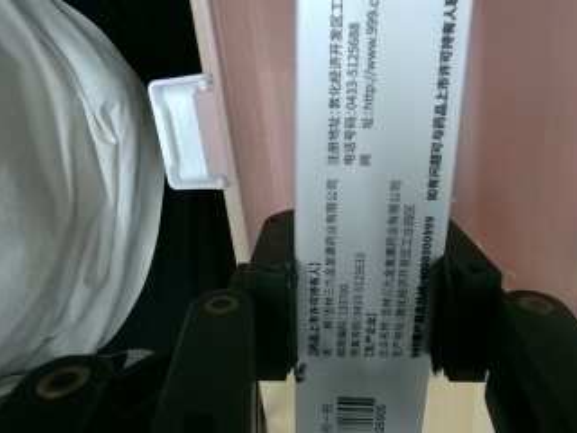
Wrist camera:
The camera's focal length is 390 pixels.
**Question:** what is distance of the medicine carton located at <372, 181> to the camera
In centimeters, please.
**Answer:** 7.5cm

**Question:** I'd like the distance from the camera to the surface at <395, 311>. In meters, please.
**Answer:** 0.083m

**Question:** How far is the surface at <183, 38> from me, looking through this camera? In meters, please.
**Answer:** 0.332m

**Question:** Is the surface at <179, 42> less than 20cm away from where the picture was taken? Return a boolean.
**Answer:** False

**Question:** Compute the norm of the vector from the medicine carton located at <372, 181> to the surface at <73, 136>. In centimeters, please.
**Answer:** 27.5cm

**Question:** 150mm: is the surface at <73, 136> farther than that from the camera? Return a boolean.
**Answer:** True

